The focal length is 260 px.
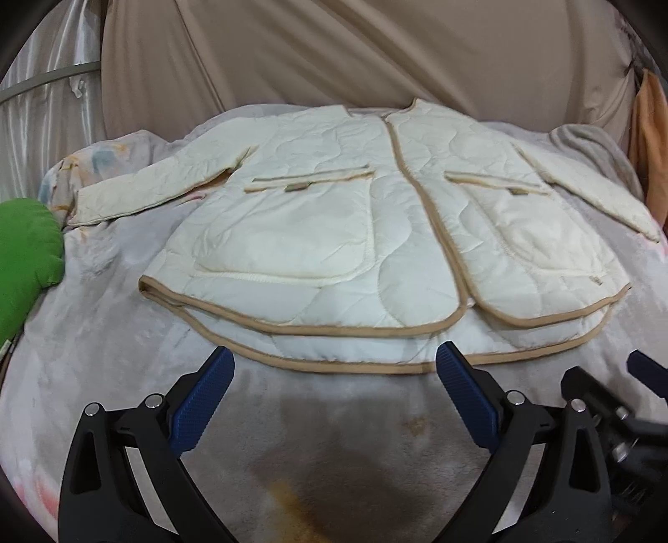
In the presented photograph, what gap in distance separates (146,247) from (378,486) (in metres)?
0.33

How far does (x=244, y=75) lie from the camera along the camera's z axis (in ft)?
1.56

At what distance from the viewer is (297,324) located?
14.9 cm

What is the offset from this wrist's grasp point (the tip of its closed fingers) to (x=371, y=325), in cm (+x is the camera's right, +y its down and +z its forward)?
(2.2, -0.5, 1.1)

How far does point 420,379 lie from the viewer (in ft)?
0.42

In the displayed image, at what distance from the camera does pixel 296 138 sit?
41.1 centimetres

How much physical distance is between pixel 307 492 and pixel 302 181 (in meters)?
0.29

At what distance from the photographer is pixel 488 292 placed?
148 mm

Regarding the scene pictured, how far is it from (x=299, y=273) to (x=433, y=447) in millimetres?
134

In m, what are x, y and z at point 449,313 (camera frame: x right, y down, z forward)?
(0.069, 0.024, 0.141)

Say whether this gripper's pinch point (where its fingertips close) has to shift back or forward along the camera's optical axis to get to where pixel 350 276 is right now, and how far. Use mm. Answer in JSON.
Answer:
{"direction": "forward", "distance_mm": 35}

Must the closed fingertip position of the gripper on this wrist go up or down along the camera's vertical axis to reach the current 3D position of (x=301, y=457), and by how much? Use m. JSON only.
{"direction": "down", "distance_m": 0.056}

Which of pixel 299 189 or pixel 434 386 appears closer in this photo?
pixel 434 386

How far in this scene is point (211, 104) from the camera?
0.53m

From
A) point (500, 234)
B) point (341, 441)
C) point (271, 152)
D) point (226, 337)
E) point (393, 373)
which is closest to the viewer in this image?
point (341, 441)

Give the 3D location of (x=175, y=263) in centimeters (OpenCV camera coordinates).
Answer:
(-14.1, -0.8, 19.8)

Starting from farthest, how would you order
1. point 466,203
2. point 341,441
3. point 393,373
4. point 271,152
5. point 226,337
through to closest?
point 271,152, point 466,203, point 226,337, point 393,373, point 341,441

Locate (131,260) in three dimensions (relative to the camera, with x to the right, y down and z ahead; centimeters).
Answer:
(-24.0, -1.5, 23.8)

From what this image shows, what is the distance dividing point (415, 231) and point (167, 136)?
77.1 centimetres

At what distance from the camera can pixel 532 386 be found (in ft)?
0.36

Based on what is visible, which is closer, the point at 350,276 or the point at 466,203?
the point at 350,276

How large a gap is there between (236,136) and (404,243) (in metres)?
0.40

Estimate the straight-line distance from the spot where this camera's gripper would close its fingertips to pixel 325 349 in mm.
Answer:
14

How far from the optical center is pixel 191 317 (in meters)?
0.17

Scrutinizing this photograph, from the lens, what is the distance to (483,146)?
13.68 inches

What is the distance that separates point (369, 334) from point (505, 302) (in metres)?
0.09

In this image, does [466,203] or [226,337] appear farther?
[466,203]
